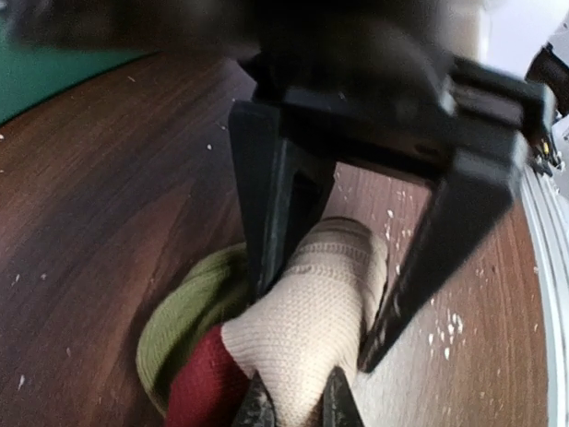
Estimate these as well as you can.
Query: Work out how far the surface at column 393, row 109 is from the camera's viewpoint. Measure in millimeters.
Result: 74
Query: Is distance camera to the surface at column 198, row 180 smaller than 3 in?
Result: No.
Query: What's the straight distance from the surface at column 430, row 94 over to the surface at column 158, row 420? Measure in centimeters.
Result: 14.1
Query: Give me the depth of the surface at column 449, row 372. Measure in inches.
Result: 5.2
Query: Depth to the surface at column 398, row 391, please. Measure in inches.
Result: 4.8
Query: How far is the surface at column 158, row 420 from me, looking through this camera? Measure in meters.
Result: 0.094
